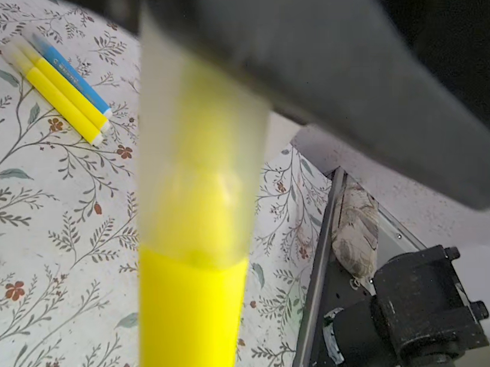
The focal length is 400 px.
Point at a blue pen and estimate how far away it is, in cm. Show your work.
Position in the image: (38, 41)
Opposite edges: (30, 34), (111, 114)
Size in pixels = √((111 - 30)² + (114 - 34)²) = 114 px
Actual size ≈ 12.2 cm
Depth = focal length × actual size / size in pixels = 400 × 12.2 / 114 = 42.8 cm
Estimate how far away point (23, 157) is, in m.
0.350
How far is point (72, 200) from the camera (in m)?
0.354
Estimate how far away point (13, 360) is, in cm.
26.5
